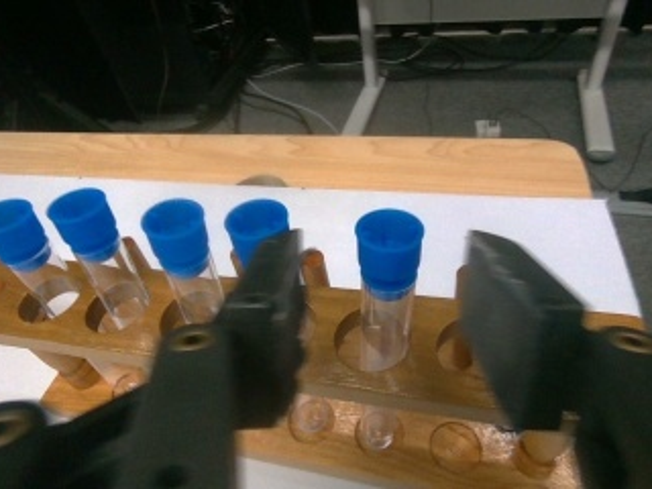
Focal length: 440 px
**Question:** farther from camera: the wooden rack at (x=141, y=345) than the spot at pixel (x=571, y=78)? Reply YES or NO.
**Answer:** NO.

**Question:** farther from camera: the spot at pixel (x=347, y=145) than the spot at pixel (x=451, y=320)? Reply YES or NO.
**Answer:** YES.

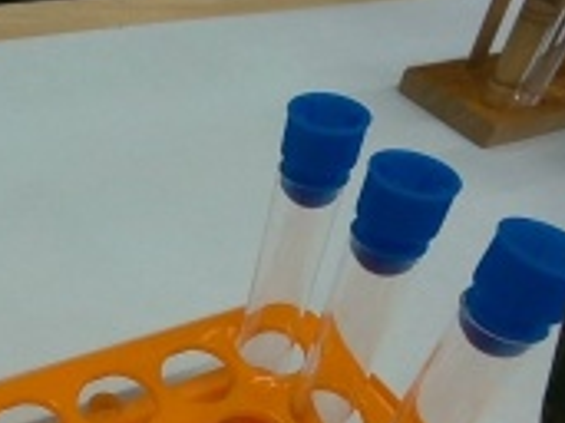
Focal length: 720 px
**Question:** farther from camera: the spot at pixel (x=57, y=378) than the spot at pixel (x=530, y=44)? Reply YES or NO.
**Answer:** NO.

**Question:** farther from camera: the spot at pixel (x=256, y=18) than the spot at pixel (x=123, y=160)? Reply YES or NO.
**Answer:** YES.

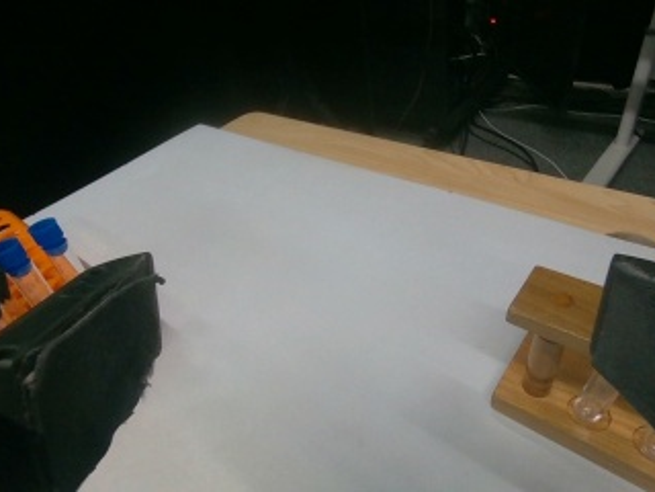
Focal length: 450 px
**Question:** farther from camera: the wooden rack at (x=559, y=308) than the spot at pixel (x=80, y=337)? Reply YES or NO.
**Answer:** YES.

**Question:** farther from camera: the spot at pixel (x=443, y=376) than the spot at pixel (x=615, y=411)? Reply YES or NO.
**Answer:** YES.

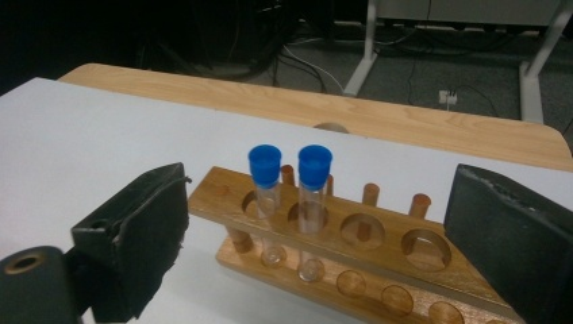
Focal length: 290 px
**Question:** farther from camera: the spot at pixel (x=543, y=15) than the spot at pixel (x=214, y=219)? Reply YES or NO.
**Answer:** YES.

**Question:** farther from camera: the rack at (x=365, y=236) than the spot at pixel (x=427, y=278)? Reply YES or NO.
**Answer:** YES.

